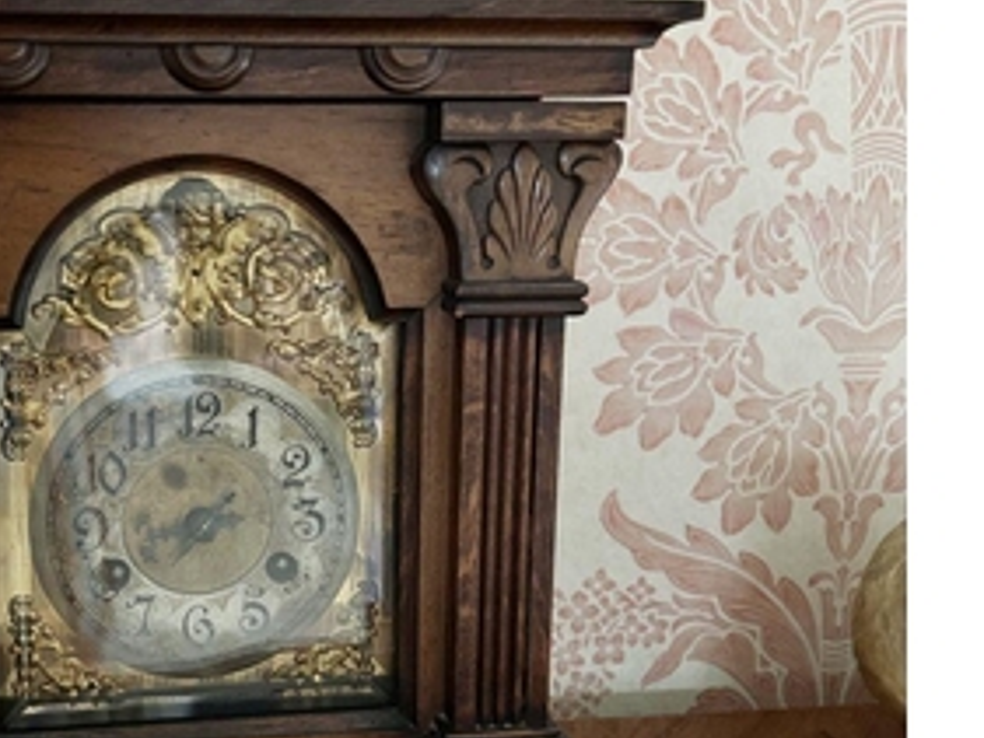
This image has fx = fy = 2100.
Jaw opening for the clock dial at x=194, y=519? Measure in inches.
Looks like 3.8 inches.

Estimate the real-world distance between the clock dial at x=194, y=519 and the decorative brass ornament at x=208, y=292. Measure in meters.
Estimated: 0.071 meters.

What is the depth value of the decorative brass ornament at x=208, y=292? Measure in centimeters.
About 64.0 centimeters from the camera.

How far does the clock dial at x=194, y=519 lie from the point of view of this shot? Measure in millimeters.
653 millimeters from the camera.

